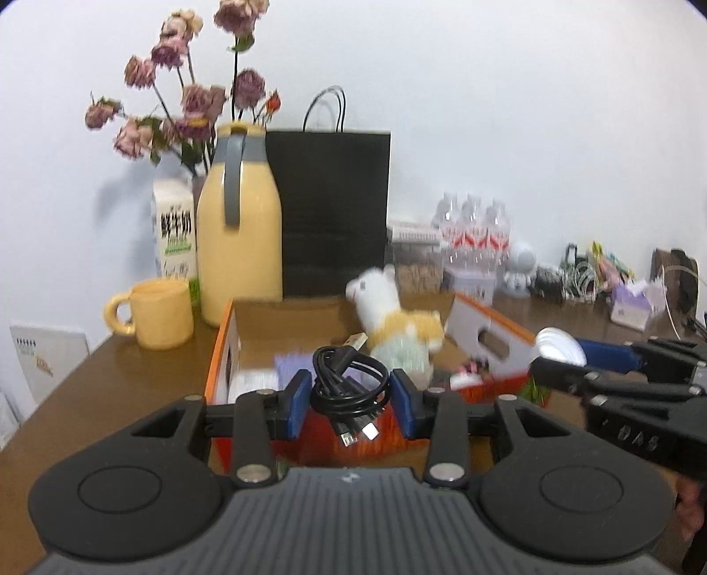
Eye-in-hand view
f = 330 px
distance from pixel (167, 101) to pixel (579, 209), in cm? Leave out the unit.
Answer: 111.3
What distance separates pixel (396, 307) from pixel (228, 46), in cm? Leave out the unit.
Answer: 68.9
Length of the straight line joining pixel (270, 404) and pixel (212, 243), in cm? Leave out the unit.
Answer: 40.7
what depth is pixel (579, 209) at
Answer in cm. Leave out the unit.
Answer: 76.1
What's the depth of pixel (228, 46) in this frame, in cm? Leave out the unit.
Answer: 55.5
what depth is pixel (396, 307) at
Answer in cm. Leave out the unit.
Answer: 40.4
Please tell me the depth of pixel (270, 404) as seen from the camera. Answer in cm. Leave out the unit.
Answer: 10.4
